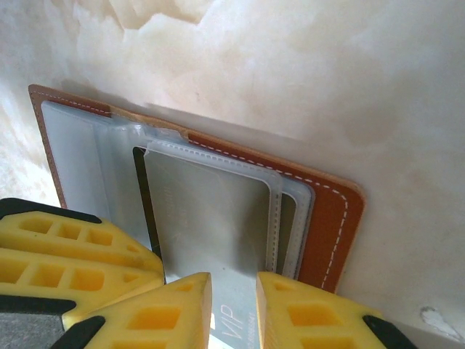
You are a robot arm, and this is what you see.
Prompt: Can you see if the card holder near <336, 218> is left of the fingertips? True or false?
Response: false

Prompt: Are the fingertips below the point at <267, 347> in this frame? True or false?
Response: false

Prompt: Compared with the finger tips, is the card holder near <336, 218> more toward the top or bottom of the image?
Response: top

